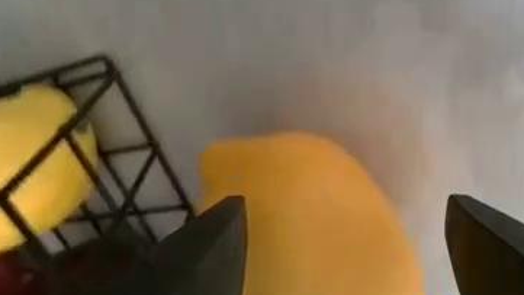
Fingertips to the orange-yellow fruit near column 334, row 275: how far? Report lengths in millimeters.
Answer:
Something like 19 mm.
